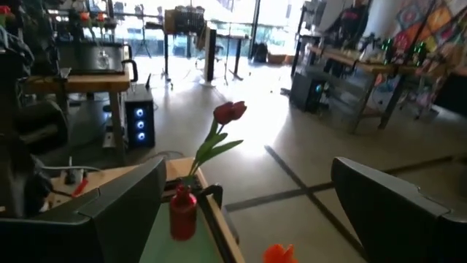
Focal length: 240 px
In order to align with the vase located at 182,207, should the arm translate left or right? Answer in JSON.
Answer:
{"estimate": "left"}
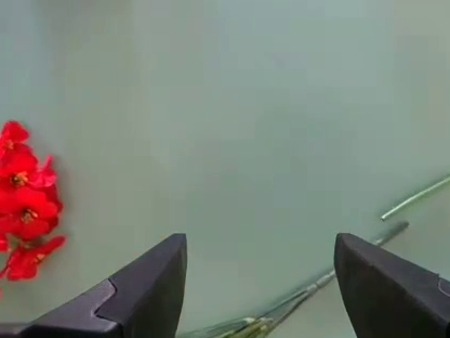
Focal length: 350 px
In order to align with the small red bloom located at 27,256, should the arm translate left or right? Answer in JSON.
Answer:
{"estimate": "left"}
